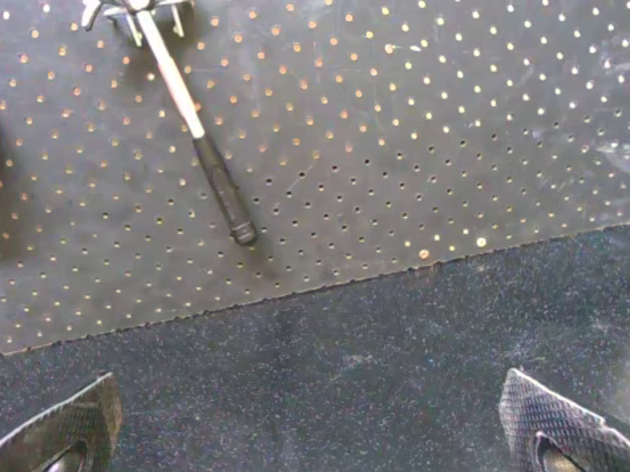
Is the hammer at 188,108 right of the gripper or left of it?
Easy: left.
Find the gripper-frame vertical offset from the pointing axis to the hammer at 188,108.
Around 15 millimetres up, I think.
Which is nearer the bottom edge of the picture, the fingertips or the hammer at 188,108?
The fingertips are nearer the bottom of the picture than the hammer at 188,108.
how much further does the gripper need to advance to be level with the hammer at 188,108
Close to 226 millimetres.
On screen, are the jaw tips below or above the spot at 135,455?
The jaw tips appear above the spot at 135,455 in the image.
